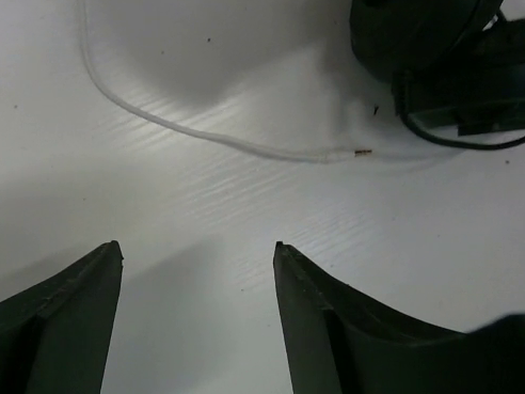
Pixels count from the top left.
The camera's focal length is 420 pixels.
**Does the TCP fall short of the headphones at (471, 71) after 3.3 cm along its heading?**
Yes.

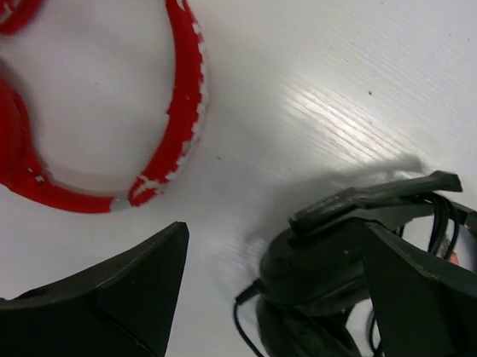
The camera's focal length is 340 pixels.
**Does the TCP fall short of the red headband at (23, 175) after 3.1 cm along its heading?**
Yes.

